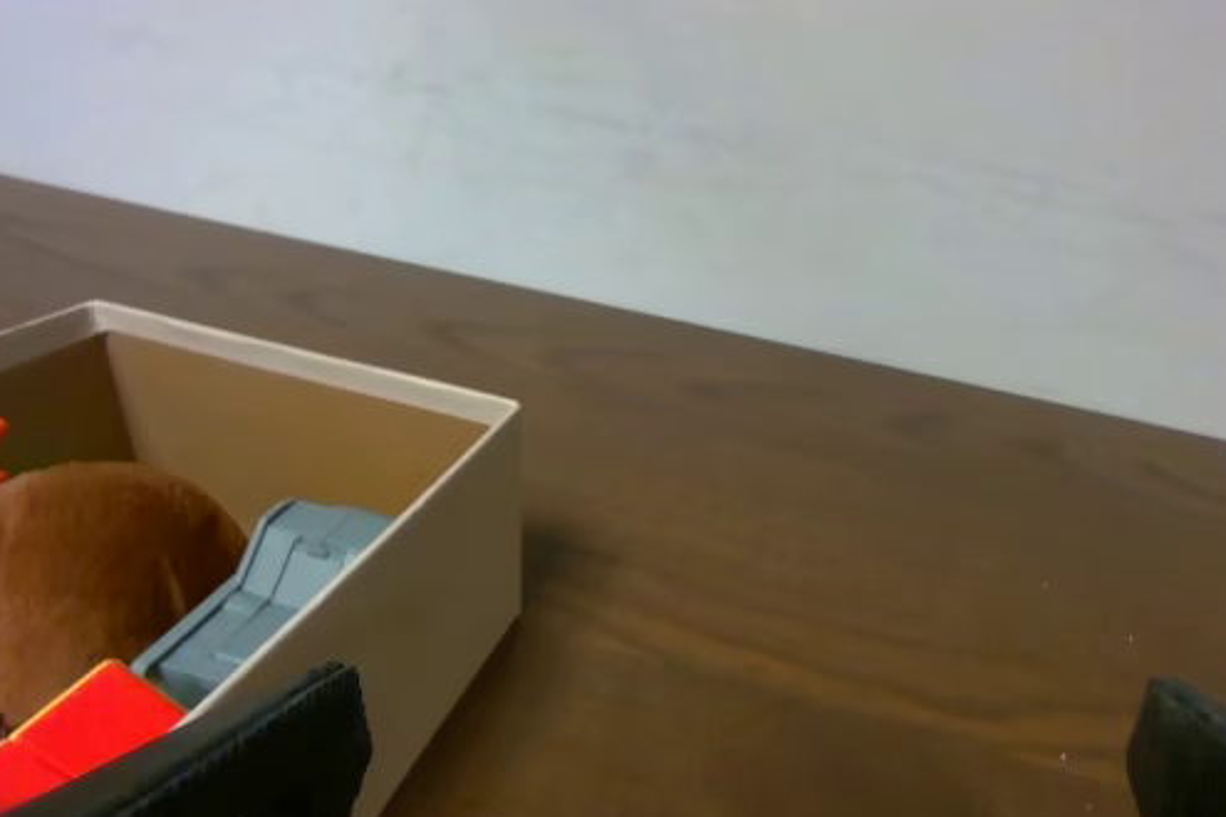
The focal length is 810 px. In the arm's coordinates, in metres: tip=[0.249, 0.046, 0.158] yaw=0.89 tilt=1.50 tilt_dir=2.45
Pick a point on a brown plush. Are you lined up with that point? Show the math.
Brown plush: at (75, 558)
Going straight down, the gripper lands: below the picture
Error right in the picture ≈ -0.177 m
Error up in the picture ≈ 0.111 m
Picture right, in the arm's axes = (cos(yaw), sin(yaw)) = (cos(0.89), sin(0.89)) = (0.629, 0.777)
Picture up, in the arm's axes = (-sin(yaw), cos(yaw)) = (-0.777, 0.629)
Move = error right · picture right + error up · picture up = -0.177 · (0.629, 0.777) + 0.111 · (-0.777, 0.629) = (-0.198, -0.068) m
Goal = tip + move = (0.249, 0.046) + (-0.198, -0.068) = (0.051, -0.022) m
Length of the move = √((-0.198)² + (-0.068)²) = 0.209 m
Lined up (within 0.02 m)? 0.209 ≥ 0.02, so no
